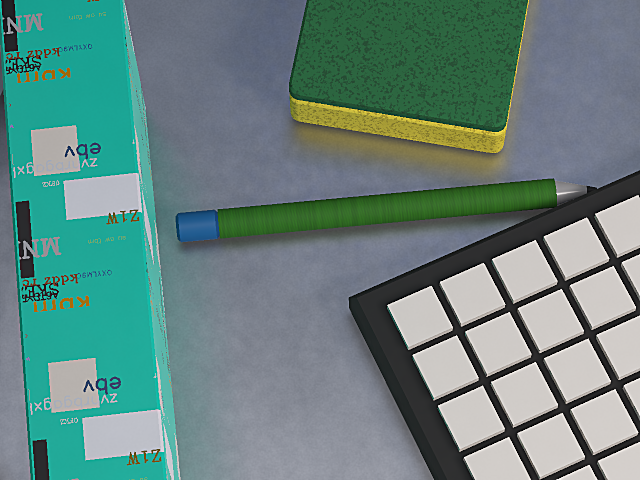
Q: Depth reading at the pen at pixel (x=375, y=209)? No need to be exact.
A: 800 millimetres.
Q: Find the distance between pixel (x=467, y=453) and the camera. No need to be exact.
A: 763 millimetres.
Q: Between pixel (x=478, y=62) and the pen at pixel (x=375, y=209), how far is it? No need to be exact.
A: 61 millimetres.
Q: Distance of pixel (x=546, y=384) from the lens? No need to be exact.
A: 768 millimetres.
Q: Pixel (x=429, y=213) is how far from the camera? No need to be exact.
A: 801 millimetres.
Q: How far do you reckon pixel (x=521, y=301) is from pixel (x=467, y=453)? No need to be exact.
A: 55 millimetres.
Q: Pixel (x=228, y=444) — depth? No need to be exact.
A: 780 millimetres.
